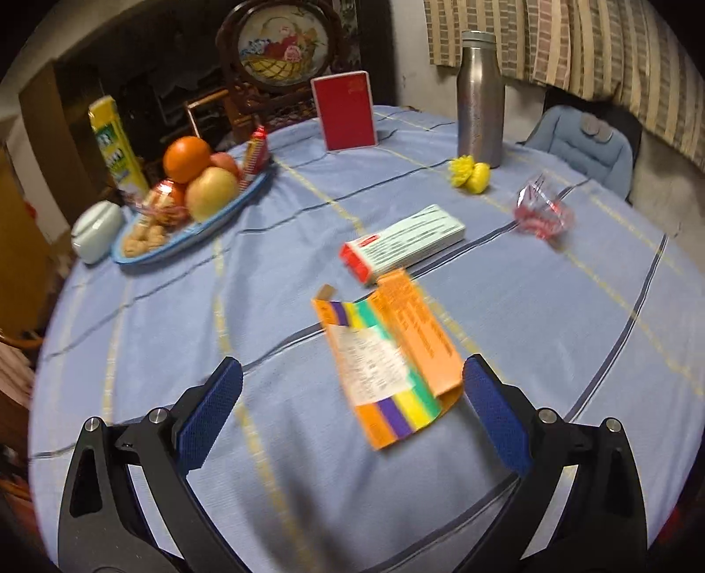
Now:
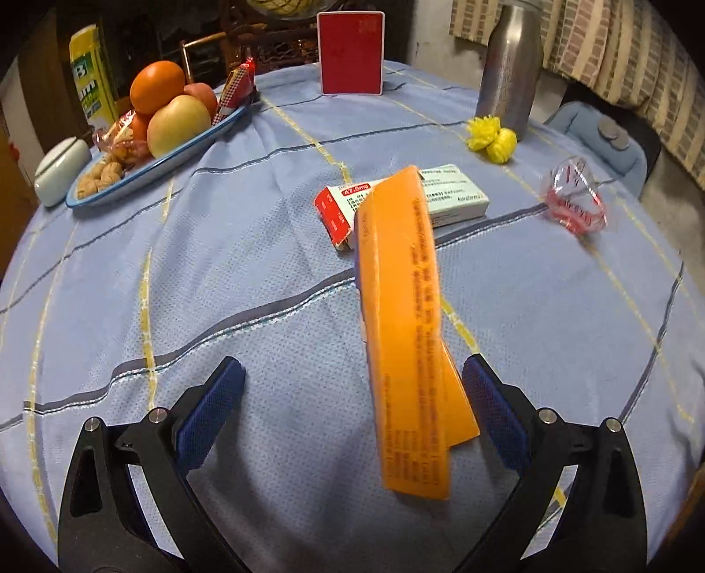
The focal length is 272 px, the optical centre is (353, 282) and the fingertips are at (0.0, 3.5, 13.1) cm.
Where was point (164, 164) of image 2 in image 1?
[209, 228]
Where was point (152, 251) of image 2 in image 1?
[220, 296]
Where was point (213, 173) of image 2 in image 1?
[254, 233]
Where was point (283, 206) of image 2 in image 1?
[315, 255]
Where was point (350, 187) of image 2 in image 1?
[363, 241]
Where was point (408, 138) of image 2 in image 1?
[404, 186]
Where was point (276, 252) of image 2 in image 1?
[318, 289]
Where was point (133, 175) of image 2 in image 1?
[181, 237]
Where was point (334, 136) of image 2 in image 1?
[345, 192]
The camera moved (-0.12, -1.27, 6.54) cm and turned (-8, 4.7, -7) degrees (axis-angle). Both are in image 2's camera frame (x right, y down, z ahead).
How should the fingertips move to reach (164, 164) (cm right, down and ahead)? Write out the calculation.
Match in image 1: (209, 228)
Lens distortion: too large to triangulate
Depth by eye ~ 20.8 cm
Right of the camera ~ -19.2 cm
Down from the camera ~ -12.0 cm
From the fingertips = (right, down, depth) - fingertips = (-19.2, -12.0, 20.8) - (0.0, 3.5, 13.1) = (-19.2, -15.5, 7.7) cm
Would closing now pinch that exact spot? no
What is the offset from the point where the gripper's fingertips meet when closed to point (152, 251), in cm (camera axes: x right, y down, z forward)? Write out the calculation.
Match in image 1: (220, 296)
Lens distortion: too large to triangulate
Depth by eye ~ 14.6 cm
Right of the camera ~ -13.5 cm
Down from the camera ~ -2.0 cm
From the fingertips = (right, down, depth) - fingertips = (-13.5, -2.0, 14.6) - (0.0, 3.5, 13.1) = (-13.5, -5.5, 1.5) cm
Would closing now pinch that exact spot? no
